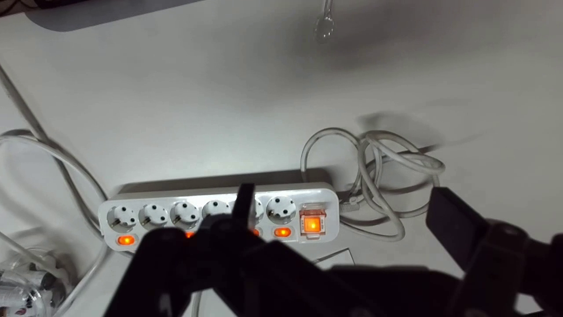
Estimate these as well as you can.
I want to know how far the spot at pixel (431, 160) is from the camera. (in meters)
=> The camera is 0.43 meters from the spot at pixel (431, 160).
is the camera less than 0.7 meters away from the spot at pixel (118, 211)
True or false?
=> true
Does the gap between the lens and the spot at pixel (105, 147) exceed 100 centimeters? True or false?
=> false
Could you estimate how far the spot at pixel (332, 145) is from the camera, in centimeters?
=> Somewhere near 46 centimeters.
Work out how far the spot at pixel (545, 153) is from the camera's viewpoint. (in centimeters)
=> It's 47 centimeters away.
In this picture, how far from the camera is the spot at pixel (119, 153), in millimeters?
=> It's 445 millimeters away.
